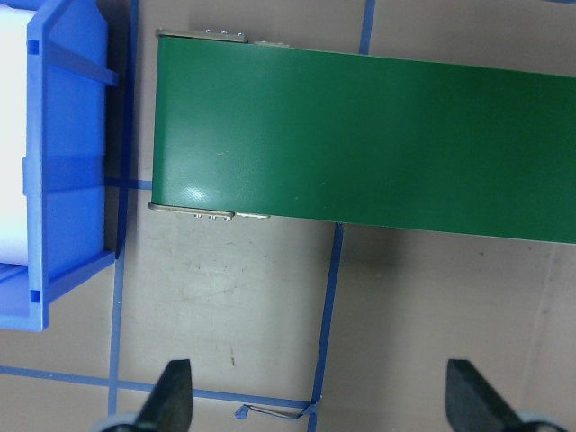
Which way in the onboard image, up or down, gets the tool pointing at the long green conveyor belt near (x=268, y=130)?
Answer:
up
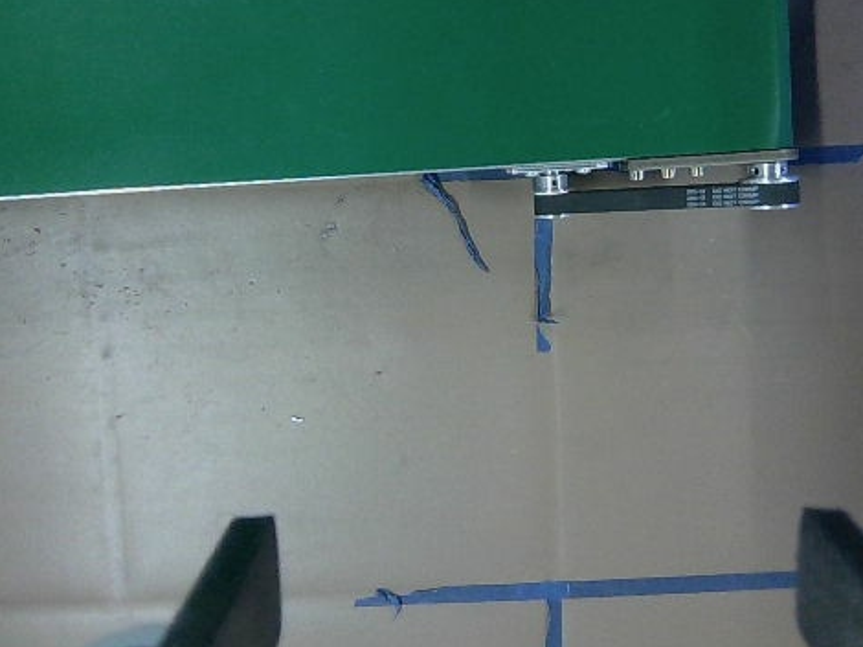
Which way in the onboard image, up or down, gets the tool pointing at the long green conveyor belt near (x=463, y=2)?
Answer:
up
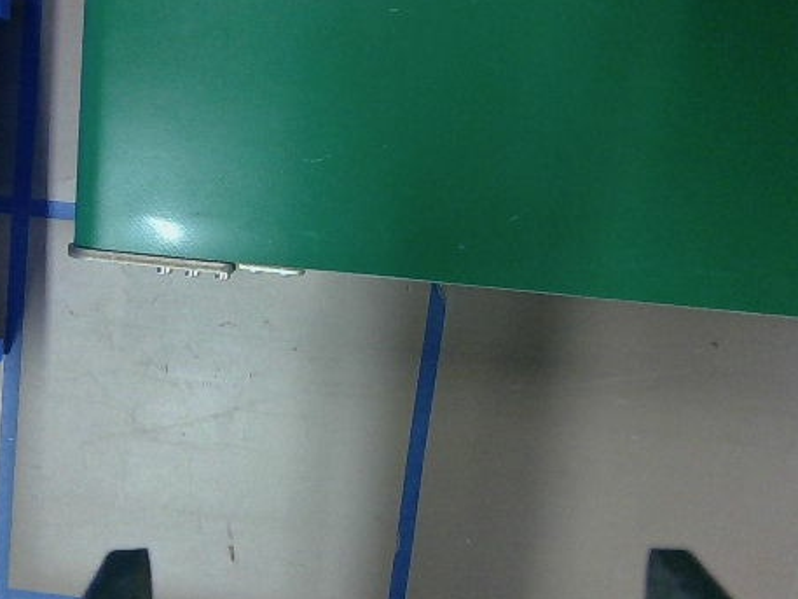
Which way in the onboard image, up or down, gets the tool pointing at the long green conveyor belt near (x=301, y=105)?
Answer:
up
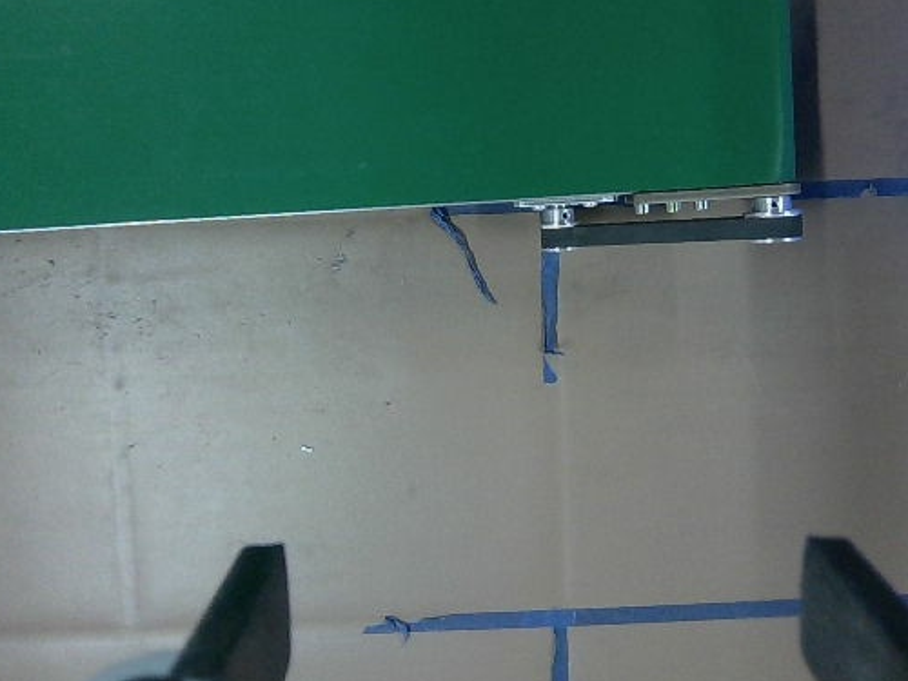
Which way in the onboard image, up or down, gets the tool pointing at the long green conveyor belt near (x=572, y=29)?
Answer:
up
